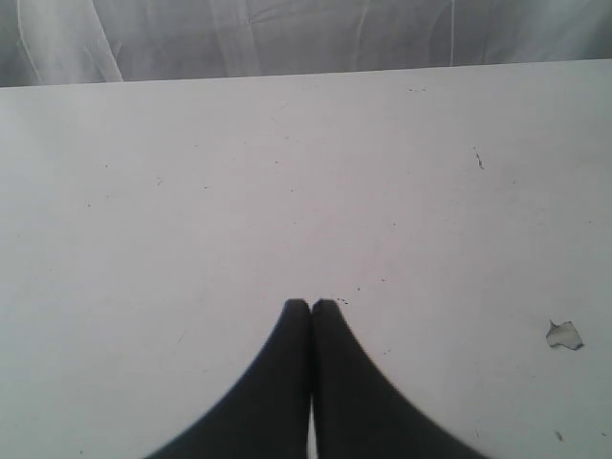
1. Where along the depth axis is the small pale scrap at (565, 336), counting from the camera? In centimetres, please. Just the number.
29.9
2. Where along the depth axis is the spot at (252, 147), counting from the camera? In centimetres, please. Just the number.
52.7
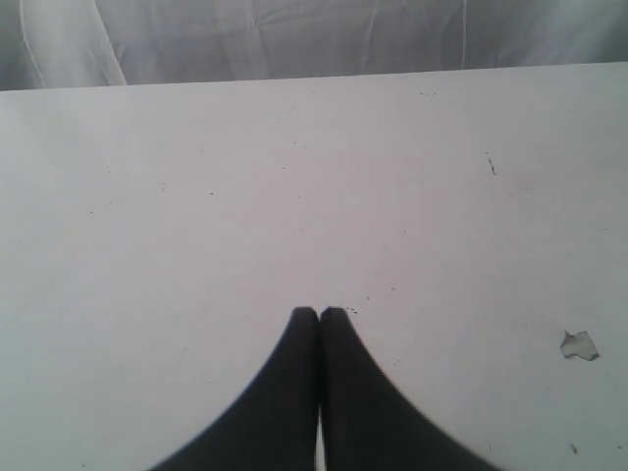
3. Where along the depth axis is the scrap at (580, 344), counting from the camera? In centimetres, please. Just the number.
29.8
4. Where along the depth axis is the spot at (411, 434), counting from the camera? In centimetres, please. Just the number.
6.7
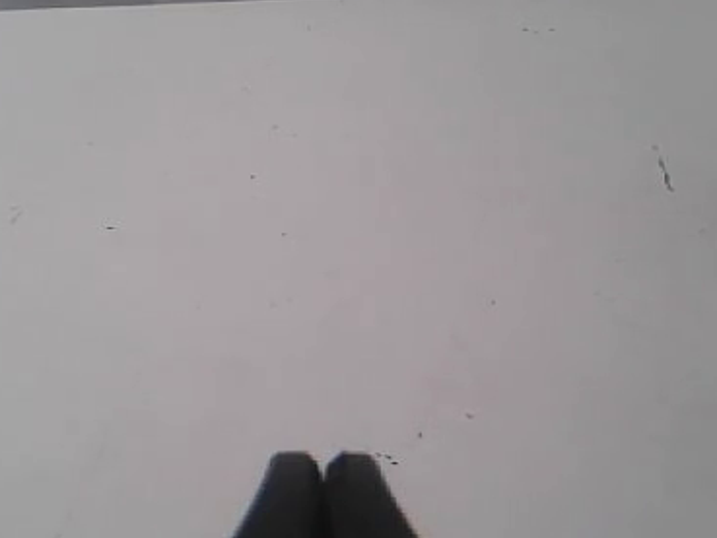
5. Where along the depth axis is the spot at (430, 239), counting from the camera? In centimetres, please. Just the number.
44.0
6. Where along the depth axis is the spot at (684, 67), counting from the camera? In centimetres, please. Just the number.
56.9
